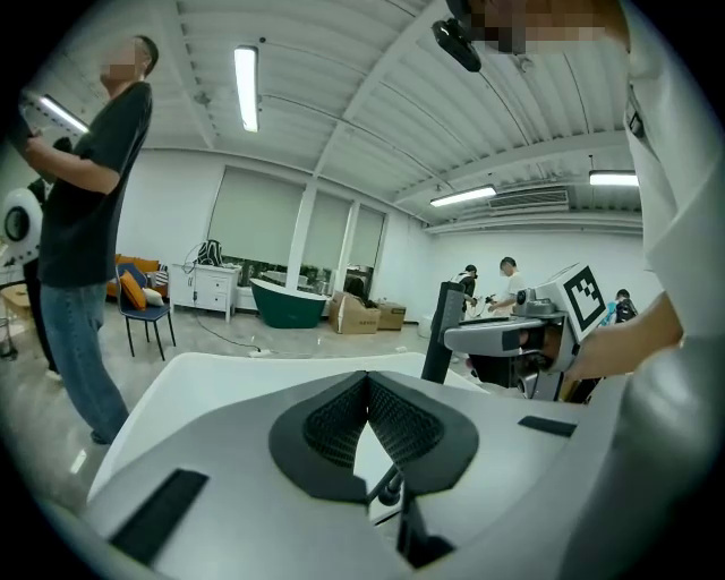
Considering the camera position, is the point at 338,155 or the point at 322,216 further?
the point at 322,216

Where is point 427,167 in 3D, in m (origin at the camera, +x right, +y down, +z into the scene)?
(0.955, -1.806, 2.095)

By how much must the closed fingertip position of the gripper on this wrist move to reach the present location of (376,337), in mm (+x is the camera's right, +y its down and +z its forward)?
(235, 768, 2771)

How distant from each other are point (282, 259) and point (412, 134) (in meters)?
2.758

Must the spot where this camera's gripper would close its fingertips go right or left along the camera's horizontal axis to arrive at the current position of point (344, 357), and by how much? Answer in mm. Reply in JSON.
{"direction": "left", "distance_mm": 225}

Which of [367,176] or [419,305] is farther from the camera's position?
[419,305]

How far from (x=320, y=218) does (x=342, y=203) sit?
22.26 inches

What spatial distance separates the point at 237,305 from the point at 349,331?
1946mm

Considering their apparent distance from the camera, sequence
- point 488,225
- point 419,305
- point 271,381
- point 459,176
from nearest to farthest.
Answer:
point 271,381, point 459,176, point 488,225, point 419,305

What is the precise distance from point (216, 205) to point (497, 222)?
4735 mm

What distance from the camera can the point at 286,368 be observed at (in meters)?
0.724

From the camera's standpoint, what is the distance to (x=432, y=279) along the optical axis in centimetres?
405.6

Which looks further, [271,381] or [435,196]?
[435,196]

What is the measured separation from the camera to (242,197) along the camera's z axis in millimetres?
2335

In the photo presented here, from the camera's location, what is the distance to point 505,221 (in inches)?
86.68

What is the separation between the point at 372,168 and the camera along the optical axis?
96.11 inches

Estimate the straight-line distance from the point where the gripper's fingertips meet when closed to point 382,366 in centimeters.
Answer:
95.4

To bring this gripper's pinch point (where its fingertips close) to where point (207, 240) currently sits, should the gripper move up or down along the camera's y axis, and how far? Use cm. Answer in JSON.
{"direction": "up", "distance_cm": 73.4}

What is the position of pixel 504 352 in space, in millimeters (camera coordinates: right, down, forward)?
(130, 58, 124)

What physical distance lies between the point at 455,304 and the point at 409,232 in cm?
400.0

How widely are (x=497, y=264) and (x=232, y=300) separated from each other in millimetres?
4634

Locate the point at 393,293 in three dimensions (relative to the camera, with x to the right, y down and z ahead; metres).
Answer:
(0.713, 0.098, 3.866)

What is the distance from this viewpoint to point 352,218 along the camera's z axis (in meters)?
3.198

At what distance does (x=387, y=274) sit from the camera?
12.226ft

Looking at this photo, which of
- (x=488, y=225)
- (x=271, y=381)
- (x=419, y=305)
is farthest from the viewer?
(x=419, y=305)

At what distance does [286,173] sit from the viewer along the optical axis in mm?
2493

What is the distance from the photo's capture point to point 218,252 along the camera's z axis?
1921mm
